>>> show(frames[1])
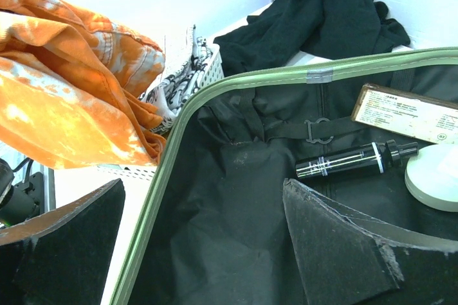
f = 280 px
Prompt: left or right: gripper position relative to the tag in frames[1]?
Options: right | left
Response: left

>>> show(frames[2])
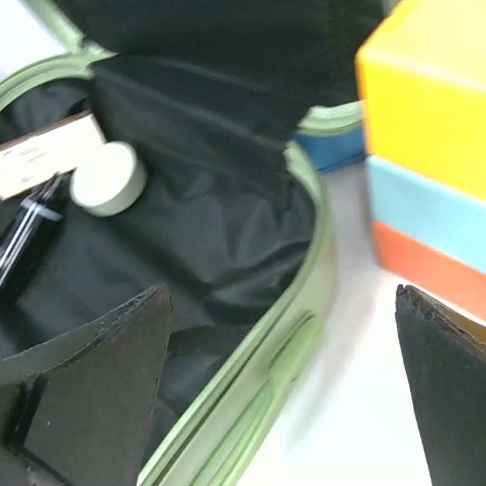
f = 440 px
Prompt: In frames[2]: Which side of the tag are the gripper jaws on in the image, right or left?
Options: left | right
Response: right

